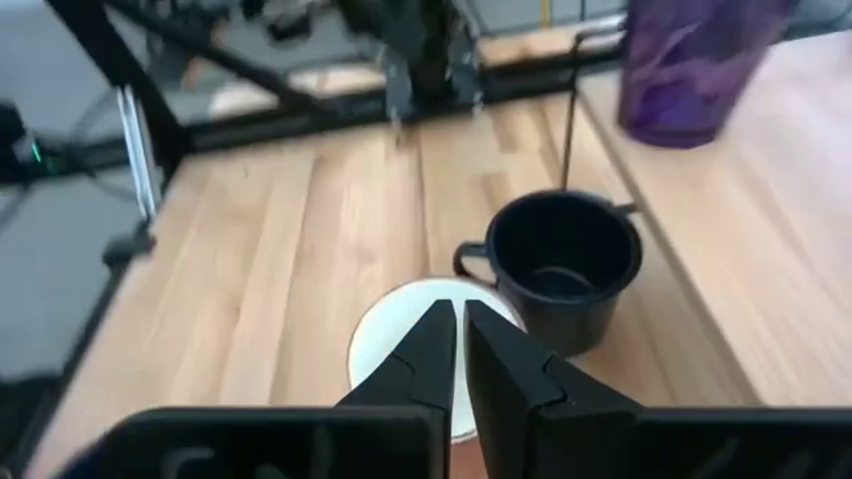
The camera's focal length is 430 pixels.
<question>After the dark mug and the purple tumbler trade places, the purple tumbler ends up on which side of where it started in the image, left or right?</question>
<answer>left</answer>
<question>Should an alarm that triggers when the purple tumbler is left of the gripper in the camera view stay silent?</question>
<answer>yes</answer>
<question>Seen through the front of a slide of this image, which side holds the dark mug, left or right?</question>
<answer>right</answer>
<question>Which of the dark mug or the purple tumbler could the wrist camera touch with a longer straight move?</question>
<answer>the dark mug</answer>
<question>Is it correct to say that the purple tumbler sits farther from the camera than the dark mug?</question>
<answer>no</answer>
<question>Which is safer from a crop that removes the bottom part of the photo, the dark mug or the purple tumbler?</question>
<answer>the purple tumbler</answer>
